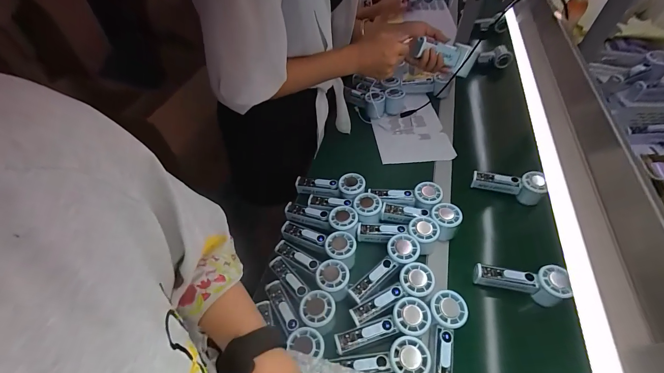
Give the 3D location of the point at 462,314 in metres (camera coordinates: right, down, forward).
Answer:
(0.207, 0.202, 0.480)

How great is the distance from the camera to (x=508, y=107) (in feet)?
3.789

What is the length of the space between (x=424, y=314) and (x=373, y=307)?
8.2 cm

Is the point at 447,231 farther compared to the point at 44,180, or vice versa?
the point at 447,231

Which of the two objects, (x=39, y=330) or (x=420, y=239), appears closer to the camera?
(x=39, y=330)

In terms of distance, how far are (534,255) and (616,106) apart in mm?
388

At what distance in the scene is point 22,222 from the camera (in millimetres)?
135

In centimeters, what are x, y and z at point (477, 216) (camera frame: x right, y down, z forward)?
(36.8, 7.5, 76.8)

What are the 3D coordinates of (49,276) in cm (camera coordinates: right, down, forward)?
(-12.8, 4.1, 13.8)

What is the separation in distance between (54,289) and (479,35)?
5.012 feet

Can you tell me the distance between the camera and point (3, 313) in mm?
123

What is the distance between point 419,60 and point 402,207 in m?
0.297

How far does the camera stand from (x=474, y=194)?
0.744 m

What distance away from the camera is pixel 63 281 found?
0.141 m

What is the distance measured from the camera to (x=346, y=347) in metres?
0.472

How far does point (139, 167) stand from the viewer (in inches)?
8.06

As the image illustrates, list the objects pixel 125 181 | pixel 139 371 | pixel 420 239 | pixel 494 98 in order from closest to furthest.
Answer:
pixel 139 371
pixel 125 181
pixel 420 239
pixel 494 98

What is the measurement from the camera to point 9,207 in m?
0.133

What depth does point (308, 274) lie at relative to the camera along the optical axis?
0.537 meters

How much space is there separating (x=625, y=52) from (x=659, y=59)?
41.1 cm

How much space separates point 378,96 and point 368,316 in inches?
22.84

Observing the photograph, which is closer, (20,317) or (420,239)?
(20,317)

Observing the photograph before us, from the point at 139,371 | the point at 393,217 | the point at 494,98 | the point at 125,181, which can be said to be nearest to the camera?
the point at 139,371
